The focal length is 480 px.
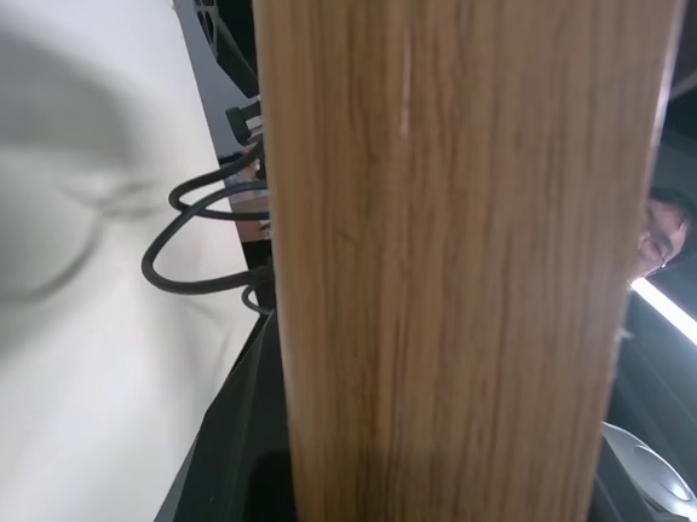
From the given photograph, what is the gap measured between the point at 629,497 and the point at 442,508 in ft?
0.08

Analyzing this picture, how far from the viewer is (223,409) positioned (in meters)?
0.07

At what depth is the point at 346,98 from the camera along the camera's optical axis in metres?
0.04

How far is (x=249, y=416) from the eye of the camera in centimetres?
6.4

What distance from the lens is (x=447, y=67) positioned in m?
0.04

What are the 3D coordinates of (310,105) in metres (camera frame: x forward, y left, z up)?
(0.044, 0.004, 0.015)

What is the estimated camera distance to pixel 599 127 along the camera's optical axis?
0.142 feet

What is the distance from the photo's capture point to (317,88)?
0.143 feet

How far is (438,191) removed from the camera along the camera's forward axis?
4.5cm

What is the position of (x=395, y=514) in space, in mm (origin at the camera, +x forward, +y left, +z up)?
(55, -5, -30)

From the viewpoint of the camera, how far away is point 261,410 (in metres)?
0.07

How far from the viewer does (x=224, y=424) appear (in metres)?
0.07

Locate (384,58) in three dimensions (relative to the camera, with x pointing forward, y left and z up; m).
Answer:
(0.042, -0.003, 0.018)

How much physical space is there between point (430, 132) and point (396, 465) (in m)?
0.04
